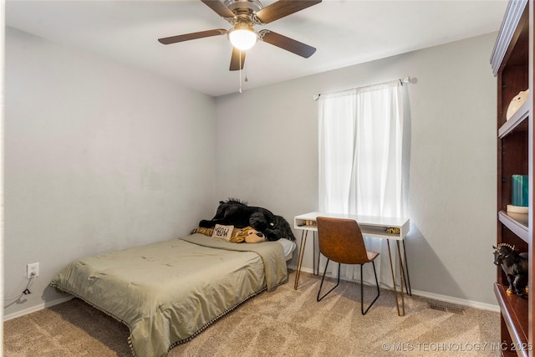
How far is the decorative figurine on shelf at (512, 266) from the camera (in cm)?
130.0
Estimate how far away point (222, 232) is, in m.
3.281
